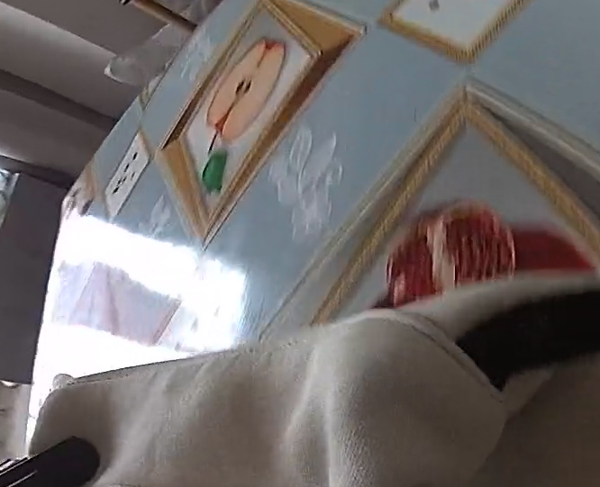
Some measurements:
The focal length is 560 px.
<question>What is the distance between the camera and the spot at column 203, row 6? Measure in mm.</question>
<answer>Approximately 1432 mm.</answer>
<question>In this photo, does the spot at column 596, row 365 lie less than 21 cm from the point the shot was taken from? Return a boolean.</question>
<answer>True</answer>
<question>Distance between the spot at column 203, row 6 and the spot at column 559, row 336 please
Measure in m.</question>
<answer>About 1.52 m.</answer>
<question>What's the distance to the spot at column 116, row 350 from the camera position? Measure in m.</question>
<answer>The spot at column 116, row 350 sits about 0.32 m away.</answer>
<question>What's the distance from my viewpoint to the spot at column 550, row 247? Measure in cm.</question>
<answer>Close to 14 cm.</answer>
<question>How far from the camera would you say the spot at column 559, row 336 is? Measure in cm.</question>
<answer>It's about 11 cm away.</answer>
